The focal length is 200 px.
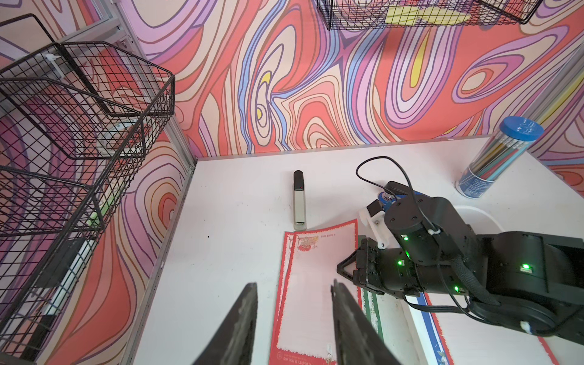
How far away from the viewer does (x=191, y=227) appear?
53.8cm

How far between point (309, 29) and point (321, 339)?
2.104 ft

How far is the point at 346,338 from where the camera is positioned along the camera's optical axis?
0.07 m

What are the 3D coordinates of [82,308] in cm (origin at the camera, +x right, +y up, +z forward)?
(-35.1, -20.1, 33.8)

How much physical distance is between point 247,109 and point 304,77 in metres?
0.19

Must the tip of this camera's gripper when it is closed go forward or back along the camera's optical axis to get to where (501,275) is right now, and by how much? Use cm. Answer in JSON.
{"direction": "forward", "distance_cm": 11.0}

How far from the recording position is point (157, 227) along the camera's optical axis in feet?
1.78

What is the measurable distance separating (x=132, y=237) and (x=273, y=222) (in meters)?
0.32

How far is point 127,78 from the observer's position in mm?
478

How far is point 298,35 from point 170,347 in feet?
2.27

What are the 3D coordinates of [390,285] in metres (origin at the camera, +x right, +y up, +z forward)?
(0.143, -0.146, 0.300)

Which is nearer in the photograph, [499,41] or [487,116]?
[499,41]

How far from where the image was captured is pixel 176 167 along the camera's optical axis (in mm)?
658

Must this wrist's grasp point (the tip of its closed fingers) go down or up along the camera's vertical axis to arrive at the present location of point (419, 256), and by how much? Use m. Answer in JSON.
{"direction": "down", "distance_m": 0.035}

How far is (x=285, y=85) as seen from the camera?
595mm

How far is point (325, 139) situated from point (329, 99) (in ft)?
0.46

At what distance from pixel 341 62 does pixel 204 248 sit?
58.6cm

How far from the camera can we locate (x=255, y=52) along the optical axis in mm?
528

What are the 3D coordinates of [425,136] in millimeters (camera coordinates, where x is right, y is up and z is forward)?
(494, 150, 764)

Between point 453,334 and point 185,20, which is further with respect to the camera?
point 185,20

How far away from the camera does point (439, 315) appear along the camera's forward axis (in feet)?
1.29

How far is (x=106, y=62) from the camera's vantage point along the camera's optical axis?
1.380 feet

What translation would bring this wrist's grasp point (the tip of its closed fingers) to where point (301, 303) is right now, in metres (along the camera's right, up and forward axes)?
(0.018, -0.186, 0.321)

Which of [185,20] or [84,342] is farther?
[185,20]

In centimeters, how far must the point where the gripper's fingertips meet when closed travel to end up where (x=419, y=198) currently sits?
21.6

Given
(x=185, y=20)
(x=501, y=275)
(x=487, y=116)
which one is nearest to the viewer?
(x=501, y=275)

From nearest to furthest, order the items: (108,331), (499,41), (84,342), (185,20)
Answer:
(84,342) < (108,331) < (185,20) < (499,41)
